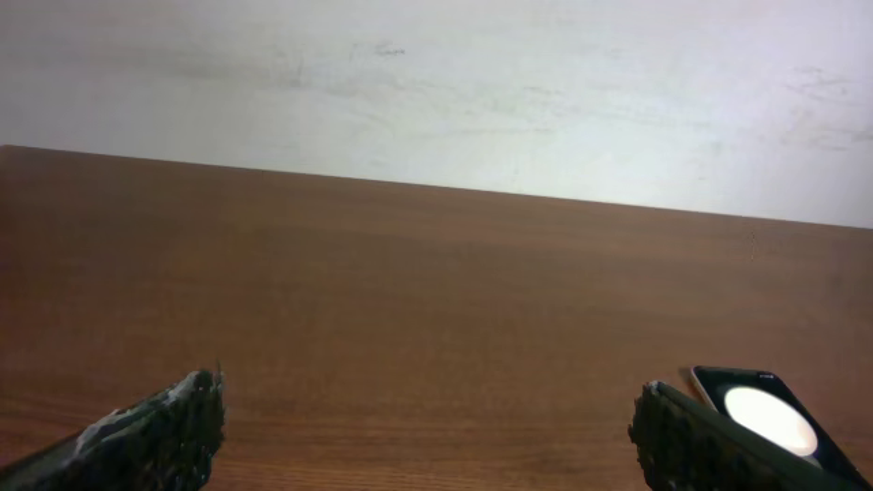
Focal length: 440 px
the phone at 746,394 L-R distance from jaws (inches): right by 9.4
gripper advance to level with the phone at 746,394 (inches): 7.1
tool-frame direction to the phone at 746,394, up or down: down
